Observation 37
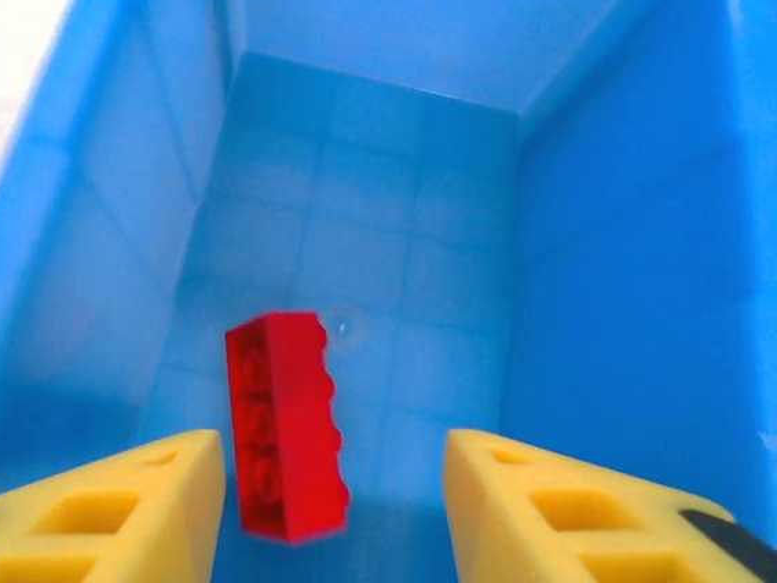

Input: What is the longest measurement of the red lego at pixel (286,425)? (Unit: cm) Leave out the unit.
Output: 5.9
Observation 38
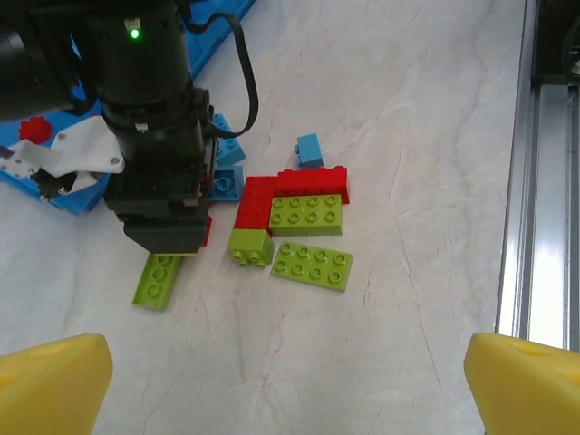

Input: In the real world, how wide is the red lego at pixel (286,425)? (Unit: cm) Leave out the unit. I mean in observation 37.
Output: 2.9
